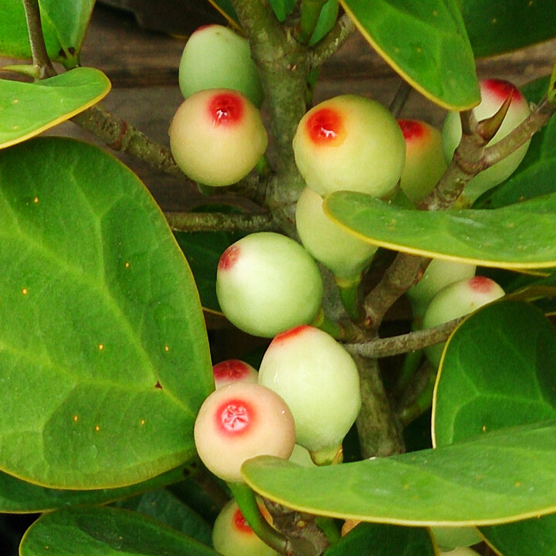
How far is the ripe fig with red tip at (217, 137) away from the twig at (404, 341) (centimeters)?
About 3 cm
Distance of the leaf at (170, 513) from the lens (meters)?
About 0.16 m
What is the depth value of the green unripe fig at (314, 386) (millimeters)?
About 116 mm
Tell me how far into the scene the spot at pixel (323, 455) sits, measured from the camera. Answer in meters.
About 0.12 m
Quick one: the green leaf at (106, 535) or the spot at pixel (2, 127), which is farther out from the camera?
The green leaf at (106, 535)
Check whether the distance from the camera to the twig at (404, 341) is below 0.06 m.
No
